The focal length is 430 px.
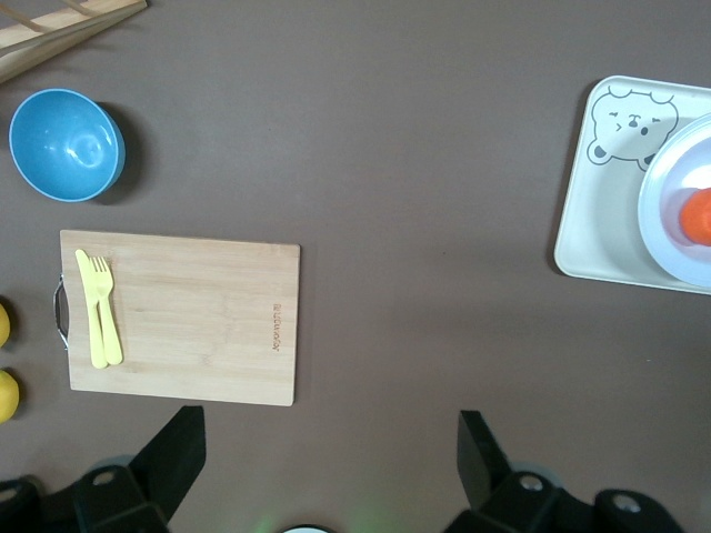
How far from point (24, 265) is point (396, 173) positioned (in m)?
0.541

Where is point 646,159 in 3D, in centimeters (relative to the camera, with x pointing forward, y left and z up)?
(57.2, -38.5, 15.0)

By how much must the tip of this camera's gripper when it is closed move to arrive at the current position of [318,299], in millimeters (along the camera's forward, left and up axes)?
(450, 47, 22)

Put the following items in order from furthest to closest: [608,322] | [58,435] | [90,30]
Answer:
[58,435]
[608,322]
[90,30]

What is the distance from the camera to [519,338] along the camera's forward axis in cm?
62.3

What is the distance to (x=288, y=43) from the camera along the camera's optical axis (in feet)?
1.809

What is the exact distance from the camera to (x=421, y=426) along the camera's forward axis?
25.60 inches

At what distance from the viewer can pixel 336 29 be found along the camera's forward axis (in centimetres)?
54.8

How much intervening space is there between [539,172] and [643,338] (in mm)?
289

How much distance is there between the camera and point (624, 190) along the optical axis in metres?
0.579

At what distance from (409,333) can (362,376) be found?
0.095 metres

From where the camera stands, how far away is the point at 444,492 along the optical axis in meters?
0.671

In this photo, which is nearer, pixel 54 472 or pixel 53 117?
pixel 53 117

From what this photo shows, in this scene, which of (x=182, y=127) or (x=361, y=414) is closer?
(x=182, y=127)

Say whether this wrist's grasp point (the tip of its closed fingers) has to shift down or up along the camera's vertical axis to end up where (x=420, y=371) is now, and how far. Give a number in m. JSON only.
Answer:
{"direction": "down", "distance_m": 0.085}

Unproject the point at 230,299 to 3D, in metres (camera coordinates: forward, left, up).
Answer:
(0.603, 0.180, -0.039)

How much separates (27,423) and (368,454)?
52.5 centimetres

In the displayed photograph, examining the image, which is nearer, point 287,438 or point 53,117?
point 53,117

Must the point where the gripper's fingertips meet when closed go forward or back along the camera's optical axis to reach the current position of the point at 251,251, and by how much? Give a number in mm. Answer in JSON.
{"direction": "forward", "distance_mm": 426}

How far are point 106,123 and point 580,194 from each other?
0.631 metres

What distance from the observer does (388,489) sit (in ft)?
2.200

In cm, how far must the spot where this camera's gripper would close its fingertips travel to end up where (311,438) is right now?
53.0

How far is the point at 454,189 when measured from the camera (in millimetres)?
585

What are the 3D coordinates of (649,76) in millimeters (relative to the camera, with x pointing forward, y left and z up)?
(556, -379, 255)

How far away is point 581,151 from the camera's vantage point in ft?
1.872

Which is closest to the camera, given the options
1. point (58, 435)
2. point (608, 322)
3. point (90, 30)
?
point (90, 30)

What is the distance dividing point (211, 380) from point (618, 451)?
2.046 feet
